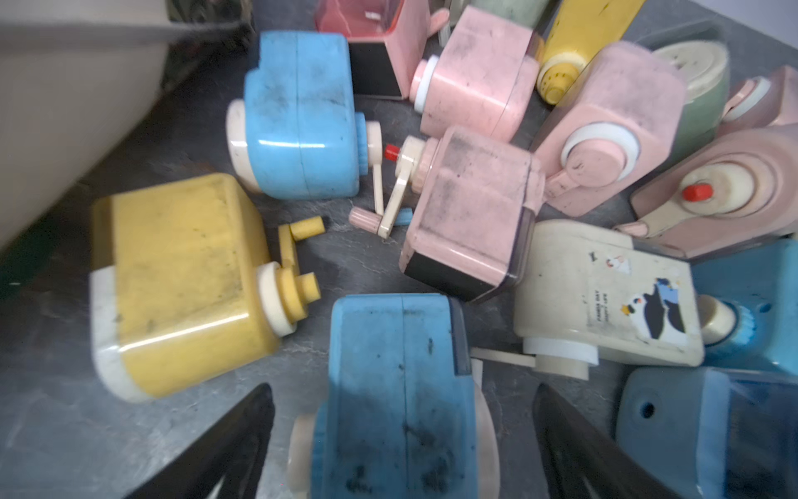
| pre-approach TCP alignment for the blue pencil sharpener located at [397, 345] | 0.2 cm left and 0.9 cm up |
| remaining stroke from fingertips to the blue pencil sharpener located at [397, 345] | 1.5 cm |
